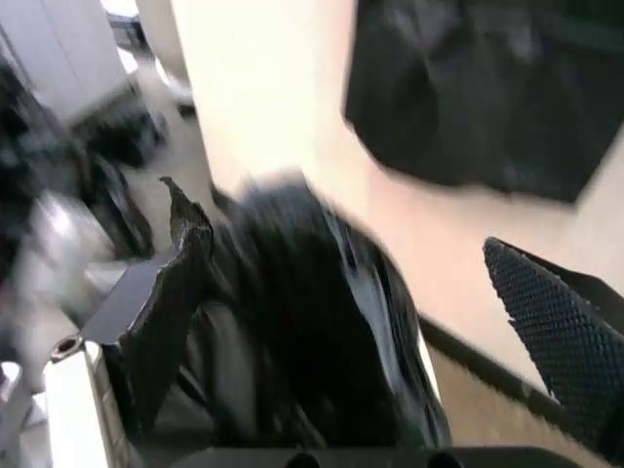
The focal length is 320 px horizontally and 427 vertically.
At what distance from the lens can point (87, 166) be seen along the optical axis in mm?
751

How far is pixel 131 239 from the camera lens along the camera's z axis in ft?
2.46

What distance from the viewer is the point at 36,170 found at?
0.69m

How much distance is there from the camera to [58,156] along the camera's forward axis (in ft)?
2.36

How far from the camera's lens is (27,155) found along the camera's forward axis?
0.68 metres

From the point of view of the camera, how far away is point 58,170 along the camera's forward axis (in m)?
0.72

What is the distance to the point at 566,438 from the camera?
541 mm

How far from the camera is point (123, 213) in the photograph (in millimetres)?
759

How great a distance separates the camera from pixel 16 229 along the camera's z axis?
0.68 metres
